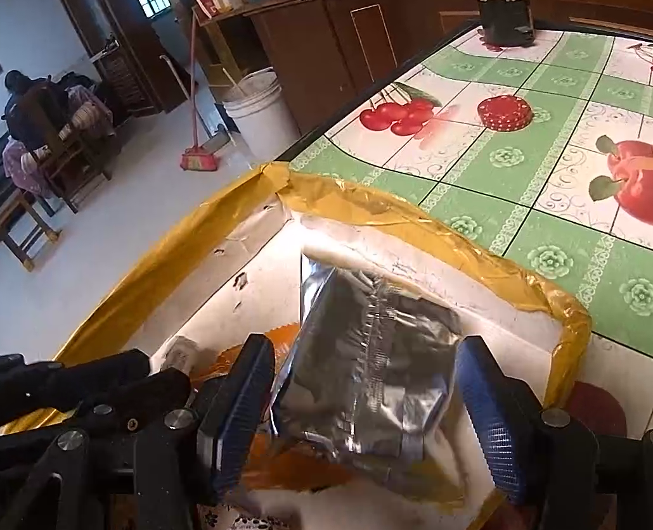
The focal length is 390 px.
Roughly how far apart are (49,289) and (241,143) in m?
1.485

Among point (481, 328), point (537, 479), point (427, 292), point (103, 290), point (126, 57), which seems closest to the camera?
point (537, 479)

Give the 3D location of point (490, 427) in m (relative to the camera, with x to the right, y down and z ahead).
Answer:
(0.038, 0.039, 0.081)

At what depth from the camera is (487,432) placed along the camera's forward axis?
0.083 metres

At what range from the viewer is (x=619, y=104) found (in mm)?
215

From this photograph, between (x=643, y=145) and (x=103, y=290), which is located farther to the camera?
(x=103, y=290)

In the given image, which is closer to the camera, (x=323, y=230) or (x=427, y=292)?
(x=427, y=292)

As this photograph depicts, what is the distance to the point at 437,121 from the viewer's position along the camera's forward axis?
27.3 cm

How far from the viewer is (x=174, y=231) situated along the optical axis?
0.199 meters

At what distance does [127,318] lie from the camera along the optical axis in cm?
19.4

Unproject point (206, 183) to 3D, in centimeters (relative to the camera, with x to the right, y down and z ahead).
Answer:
(-63.5, -42.2, 196.3)

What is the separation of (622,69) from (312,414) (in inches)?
14.44

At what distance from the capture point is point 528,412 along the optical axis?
7.7 centimetres

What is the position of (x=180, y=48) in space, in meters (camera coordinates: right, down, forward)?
(-1.476, -2.068, 3.193)

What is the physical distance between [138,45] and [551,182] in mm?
3689

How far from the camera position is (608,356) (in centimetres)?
12.5

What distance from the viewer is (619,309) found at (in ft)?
0.440

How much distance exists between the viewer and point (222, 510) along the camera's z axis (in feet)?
0.425

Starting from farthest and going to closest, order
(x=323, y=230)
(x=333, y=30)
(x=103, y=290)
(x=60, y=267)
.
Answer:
(x=60, y=267) → (x=103, y=290) → (x=333, y=30) → (x=323, y=230)

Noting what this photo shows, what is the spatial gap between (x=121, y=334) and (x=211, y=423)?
14.6cm

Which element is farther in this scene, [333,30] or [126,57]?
[126,57]

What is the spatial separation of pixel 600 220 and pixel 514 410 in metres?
0.144

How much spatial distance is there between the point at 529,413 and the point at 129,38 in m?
3.764
